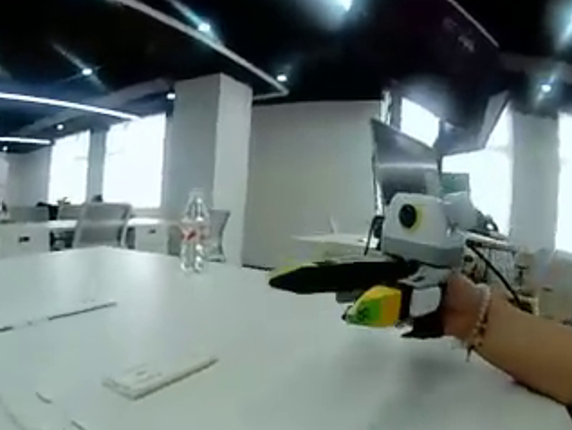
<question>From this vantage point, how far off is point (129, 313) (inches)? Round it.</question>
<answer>Approx. 18 in</answer>
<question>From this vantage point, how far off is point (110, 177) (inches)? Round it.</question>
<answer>Approx. 223 in</answer>
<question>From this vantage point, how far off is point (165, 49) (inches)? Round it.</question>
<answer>Approx. 148 in</answer>
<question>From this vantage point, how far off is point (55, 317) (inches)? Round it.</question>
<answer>Approx. 16 in</answer>
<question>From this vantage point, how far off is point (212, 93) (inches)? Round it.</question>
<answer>Approx. 169 in</answer>
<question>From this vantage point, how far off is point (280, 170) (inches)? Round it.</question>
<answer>Approx. 196 in</answer>
